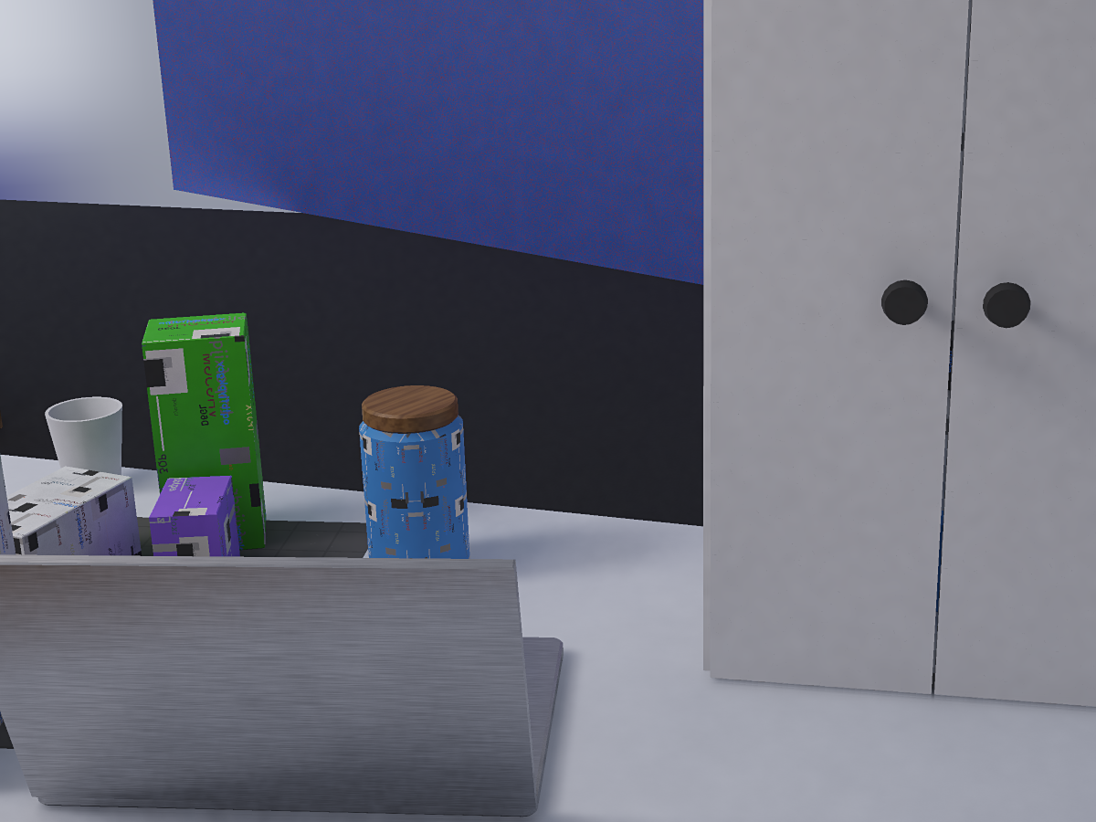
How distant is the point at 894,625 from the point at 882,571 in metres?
0.040

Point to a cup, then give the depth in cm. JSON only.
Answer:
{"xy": [88, 433], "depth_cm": 144.2}

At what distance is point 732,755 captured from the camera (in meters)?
1.028

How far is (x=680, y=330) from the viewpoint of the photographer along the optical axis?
4.573 metres

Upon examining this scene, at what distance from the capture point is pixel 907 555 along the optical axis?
1058 mm

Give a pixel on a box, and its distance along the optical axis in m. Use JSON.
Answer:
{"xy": [206, 409], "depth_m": 1.308}

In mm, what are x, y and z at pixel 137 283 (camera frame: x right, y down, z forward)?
(-1338, -415, 5260)

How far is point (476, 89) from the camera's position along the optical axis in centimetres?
542.9

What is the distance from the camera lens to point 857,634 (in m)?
1.084

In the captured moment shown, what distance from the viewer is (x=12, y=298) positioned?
5136 mm

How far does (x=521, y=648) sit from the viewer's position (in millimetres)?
885

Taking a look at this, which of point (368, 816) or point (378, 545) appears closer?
point (368, 816)

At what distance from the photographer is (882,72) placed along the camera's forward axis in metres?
0.959

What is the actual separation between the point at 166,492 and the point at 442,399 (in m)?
0.235

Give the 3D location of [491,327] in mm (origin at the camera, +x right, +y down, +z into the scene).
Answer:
(-162, -241, 4658)

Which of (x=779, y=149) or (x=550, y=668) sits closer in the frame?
(x=779, y=149)

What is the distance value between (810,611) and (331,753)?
0.340 metres

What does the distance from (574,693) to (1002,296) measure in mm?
393

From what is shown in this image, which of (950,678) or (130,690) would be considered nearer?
(130,690)
